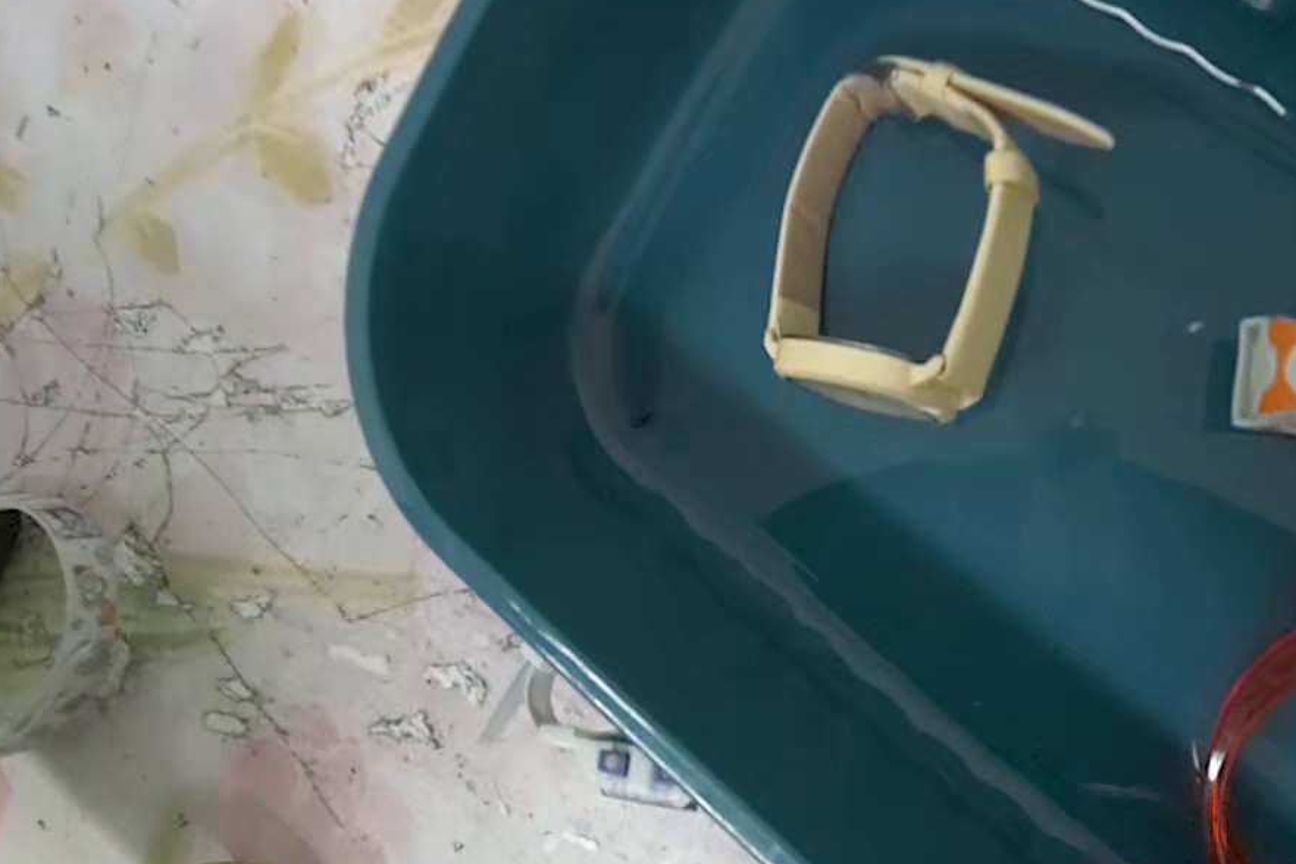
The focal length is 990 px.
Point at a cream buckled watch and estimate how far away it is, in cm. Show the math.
Pixel: (866, 376)
Opposite edges: (832, 397), (990, 81)
Span in the image = sqrt((990 - 832)^2 + (397 - 81)^2) = 353 px
Real span: about 6.4 cm
Depth = focal length * real span / span in the image = 990 * 6.4 / 353 = 17.9 cm
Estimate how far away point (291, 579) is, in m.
0.261
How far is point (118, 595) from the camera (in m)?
0.273
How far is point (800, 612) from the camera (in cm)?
21.3
